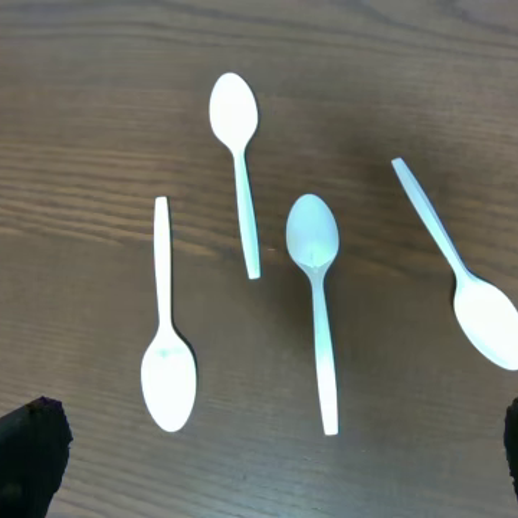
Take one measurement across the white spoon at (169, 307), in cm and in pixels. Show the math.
Physical size ≈ 15.5 cm
Opposite edges: (169, 215), (169, 430)
Size in pixels = 430 − 215 = 215 px
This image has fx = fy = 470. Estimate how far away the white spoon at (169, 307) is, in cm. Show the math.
Depth = focal length × physical size ÷ size in pixels = 470 × 15.5 ÷ 215 = 33.9 cm
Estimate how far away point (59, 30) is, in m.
0.431
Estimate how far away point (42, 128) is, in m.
0.396
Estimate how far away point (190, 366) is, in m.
0.316
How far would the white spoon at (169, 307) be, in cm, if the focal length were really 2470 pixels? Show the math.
Depth = focal length × physical size ÷ size in pixels = 2470 × 15.5 ÷ 215 = 178.1 cm
